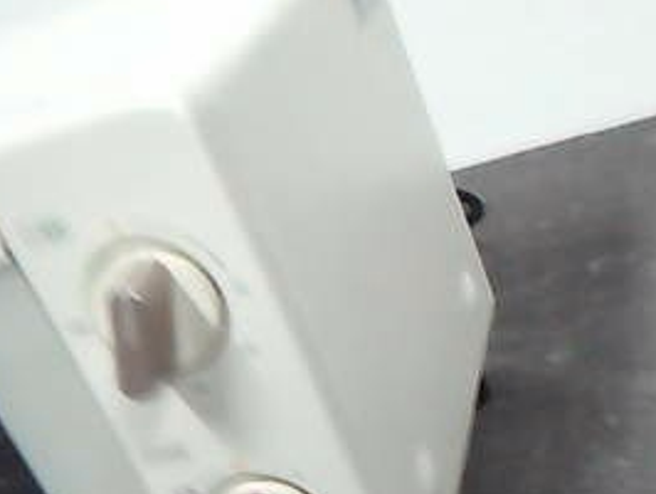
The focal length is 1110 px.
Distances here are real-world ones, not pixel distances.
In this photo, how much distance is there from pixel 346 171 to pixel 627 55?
415 mm

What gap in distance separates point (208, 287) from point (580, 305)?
0.29m

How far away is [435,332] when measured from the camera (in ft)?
1.29

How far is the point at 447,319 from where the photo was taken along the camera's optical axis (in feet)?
1.36

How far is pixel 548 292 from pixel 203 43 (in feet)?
0.96

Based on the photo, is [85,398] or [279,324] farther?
[85,398]

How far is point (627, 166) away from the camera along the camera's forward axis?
0.66 metres

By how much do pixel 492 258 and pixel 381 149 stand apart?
24.3cm

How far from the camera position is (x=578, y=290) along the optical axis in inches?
21.30

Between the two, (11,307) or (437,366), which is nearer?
(11,307)

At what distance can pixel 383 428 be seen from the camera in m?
0.32

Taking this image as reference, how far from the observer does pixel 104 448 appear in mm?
317

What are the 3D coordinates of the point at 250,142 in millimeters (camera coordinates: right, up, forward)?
(-20, 26, 284)

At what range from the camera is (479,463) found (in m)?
0.44

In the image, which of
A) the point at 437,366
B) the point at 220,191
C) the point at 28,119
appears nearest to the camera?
the point at 220,191

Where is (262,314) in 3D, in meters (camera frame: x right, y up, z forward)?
(-0.016, -0.017, 0.281)

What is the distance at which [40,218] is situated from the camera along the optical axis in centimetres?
28.3

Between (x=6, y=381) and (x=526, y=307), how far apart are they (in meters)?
0.30

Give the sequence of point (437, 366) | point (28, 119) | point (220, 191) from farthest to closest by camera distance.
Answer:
1. point (437, 366)
2. point (28, 119)
3. point (220, 191)

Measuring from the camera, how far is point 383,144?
38.5 cm

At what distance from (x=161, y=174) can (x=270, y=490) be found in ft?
0.31

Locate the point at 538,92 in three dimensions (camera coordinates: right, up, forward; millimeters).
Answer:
(137, 100, 724)
